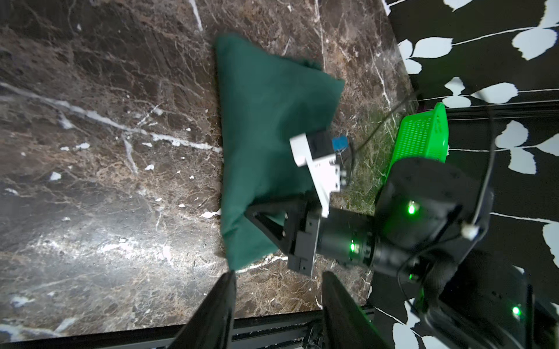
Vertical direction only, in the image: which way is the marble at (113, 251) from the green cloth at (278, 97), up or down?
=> down
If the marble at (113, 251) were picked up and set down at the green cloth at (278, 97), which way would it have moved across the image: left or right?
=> right
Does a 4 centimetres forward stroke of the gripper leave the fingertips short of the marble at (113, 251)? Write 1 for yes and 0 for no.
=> 1
